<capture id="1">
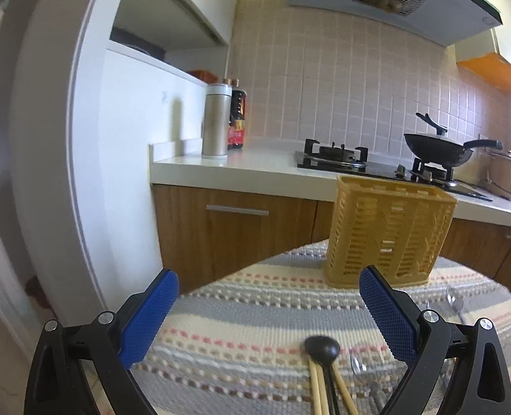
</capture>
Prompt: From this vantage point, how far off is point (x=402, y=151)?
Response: 0.920 m

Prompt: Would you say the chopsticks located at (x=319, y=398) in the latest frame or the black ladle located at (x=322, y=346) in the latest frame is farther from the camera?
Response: the black ladle

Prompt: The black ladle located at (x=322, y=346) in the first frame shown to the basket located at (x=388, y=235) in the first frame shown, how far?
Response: 0.160 m

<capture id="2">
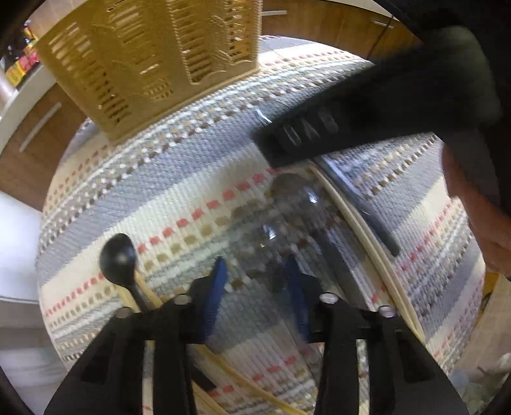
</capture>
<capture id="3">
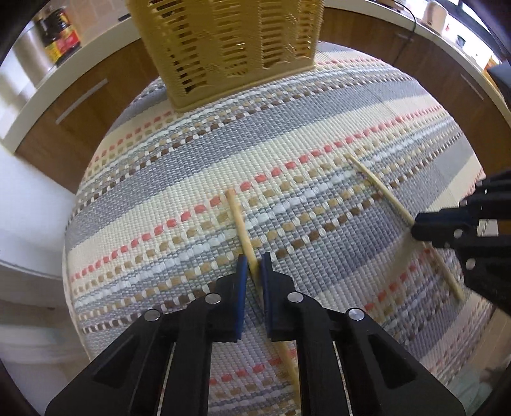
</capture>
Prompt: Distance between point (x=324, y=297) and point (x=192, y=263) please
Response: 0.095 m

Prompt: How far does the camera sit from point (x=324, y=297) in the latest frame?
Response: 0.119 m

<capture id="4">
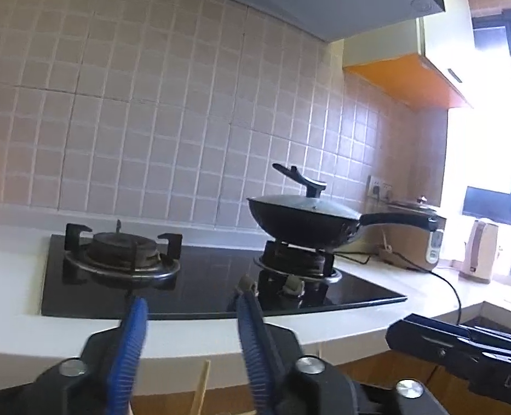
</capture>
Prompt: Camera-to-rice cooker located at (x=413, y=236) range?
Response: 1.142 m

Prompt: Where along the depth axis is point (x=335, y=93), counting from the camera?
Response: 1.170 m

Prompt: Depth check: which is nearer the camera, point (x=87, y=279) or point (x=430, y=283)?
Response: point (x=87, y=279)

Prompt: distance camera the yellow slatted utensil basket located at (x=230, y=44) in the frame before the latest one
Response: 0.127 m

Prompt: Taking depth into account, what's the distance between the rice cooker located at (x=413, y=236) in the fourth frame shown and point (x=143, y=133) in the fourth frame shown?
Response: 0.973 m

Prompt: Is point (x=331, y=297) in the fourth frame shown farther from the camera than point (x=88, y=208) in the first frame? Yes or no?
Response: yes

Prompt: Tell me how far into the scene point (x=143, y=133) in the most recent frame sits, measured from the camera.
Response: 0.837 m

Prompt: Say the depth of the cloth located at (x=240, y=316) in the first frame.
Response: 0.245 m

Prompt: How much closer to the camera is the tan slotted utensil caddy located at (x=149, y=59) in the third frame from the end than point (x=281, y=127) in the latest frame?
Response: 0.961 m

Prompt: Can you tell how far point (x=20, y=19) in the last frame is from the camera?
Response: 0.606 m

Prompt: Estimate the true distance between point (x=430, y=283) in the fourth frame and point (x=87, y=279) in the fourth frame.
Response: 0.940 m

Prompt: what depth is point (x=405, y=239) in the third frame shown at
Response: 0.126 m

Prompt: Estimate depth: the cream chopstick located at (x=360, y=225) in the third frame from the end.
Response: 0.121 m

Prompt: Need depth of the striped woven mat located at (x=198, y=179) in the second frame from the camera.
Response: 0.132 m

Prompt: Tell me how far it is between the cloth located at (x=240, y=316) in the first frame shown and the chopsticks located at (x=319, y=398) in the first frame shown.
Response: 0.132 m

